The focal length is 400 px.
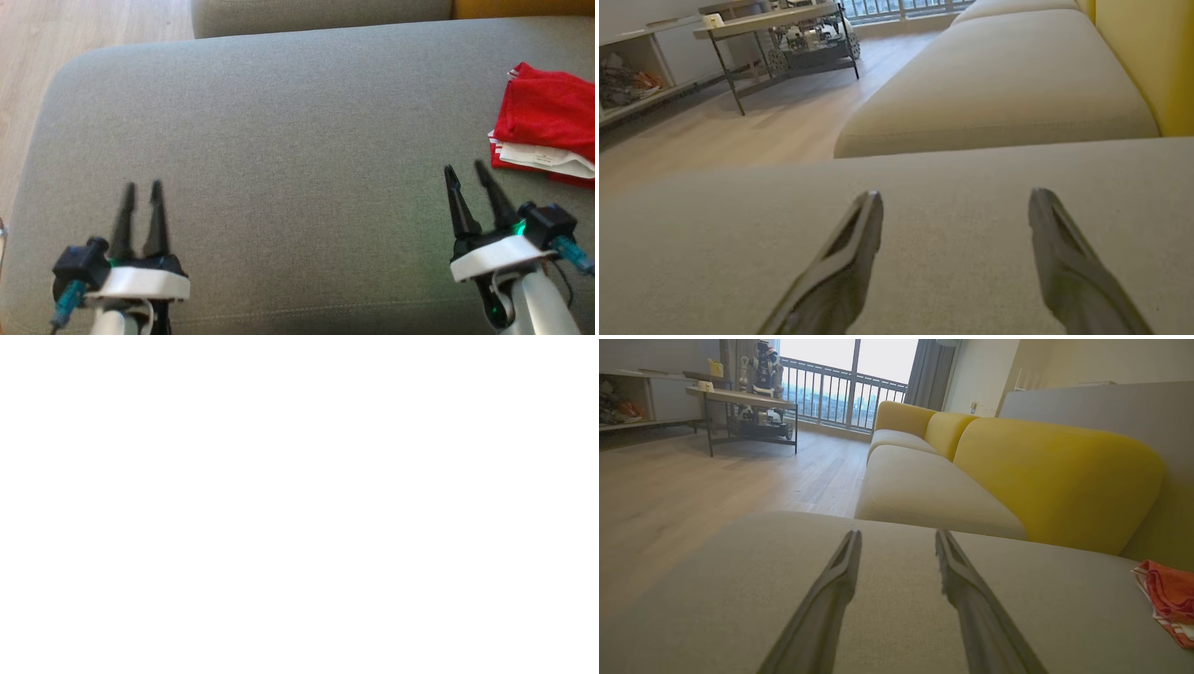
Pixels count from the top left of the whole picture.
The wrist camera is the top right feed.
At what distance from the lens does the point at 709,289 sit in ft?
1.097

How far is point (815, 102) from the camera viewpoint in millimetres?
2261

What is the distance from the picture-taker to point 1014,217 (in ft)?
1.047

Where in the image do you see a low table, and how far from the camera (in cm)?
[771,20], 219.5 cm

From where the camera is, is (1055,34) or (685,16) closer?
(1055,34)

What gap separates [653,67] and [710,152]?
1073 mm

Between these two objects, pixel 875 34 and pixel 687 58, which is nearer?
pixel 687 58

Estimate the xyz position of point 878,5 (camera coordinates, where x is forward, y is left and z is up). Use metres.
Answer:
(4.177, 0.185, 1.669)

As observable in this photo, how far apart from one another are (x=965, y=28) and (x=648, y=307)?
4.274 feet

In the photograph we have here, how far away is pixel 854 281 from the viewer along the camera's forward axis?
8.9 centimetres

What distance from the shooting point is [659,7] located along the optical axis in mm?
2801

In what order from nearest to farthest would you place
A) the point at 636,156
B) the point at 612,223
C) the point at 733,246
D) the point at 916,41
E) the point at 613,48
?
the point at 733,246, the point at 612,223, the point at 636,156, the point at 613,48, the point at 916,41

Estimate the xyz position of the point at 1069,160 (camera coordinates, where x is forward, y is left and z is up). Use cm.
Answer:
(39.8, -18.1, 0.7)

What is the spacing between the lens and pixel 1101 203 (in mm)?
310

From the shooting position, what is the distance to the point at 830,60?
3.046 metres

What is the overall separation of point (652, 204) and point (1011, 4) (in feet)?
5.516

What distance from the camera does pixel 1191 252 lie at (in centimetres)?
24.1
